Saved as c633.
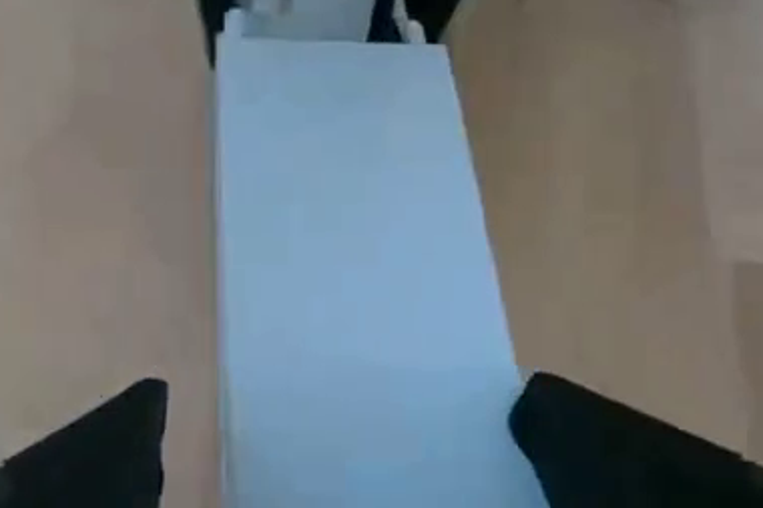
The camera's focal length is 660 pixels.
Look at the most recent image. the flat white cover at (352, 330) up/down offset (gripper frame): 14 millimetres up
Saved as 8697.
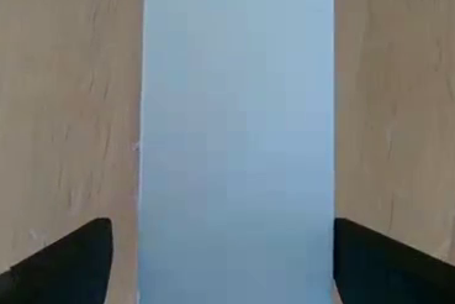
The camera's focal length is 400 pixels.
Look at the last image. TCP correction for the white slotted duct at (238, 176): 3 millimetres right, 20 millimetres up
